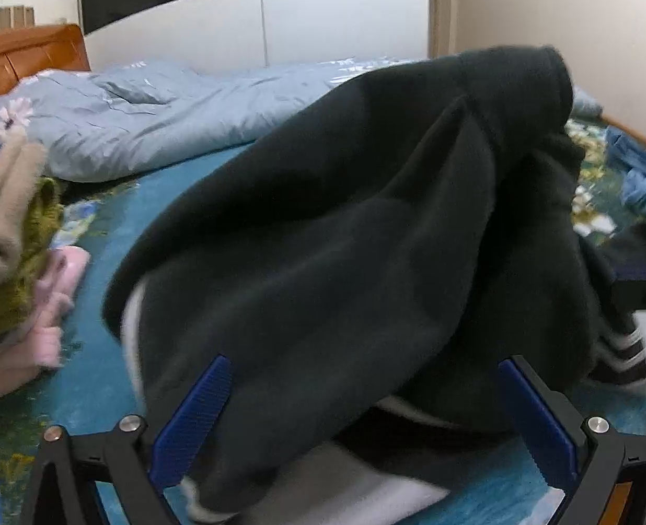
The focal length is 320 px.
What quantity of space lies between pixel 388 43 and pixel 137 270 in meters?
2.070

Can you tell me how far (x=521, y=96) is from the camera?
0.106 metres

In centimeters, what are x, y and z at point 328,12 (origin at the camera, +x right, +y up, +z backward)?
(-1.5, 143.2, -143.8)

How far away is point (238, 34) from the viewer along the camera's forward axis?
1.408m

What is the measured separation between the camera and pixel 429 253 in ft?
0.390

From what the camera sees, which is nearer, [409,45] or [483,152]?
[483,152]

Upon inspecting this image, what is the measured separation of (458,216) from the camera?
116 millimetres

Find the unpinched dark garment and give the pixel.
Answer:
[356, 227]

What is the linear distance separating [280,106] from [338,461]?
2.107 ft

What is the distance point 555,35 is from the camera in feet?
5.192

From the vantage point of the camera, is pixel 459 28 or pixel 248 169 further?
pixel 459 28

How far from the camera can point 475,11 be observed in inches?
91.04

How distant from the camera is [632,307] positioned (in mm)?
107

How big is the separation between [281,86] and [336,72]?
20.4 centimetres

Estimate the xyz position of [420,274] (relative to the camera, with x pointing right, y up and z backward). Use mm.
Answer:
(37, -5, -120)

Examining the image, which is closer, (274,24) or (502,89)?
(502,89)

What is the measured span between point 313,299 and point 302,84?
74.2 centimetres

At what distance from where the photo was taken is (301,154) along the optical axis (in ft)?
0.457
